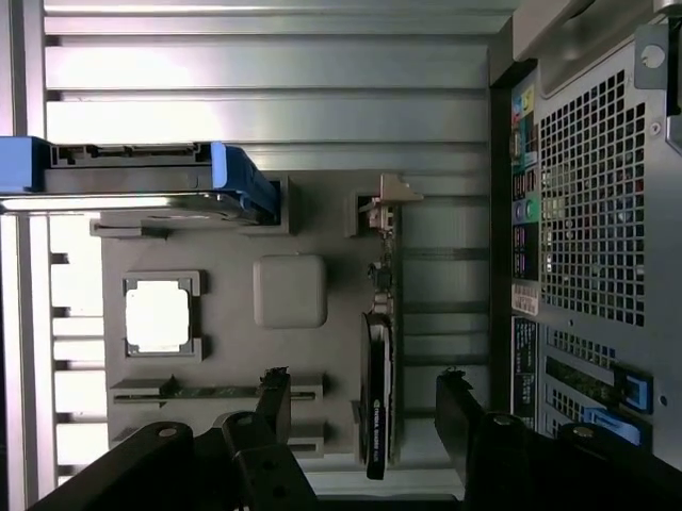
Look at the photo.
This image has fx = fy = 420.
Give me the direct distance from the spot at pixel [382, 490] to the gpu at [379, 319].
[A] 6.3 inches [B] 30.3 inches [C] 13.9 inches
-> [A]
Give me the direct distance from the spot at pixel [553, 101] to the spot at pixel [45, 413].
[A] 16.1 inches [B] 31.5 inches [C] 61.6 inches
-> [A]
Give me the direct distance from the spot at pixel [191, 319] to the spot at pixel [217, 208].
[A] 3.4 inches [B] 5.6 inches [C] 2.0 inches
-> [B]
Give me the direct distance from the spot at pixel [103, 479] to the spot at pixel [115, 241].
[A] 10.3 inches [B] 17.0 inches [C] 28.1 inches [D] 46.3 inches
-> [A]
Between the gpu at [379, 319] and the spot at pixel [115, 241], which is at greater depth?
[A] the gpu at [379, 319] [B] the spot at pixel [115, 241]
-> [B]
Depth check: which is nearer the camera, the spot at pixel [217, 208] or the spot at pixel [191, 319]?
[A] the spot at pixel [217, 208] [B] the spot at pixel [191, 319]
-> [A]
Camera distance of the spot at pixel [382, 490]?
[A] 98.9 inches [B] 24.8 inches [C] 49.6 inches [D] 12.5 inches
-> [D]
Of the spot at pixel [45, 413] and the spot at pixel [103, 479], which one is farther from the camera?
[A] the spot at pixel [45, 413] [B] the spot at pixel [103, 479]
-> [A]
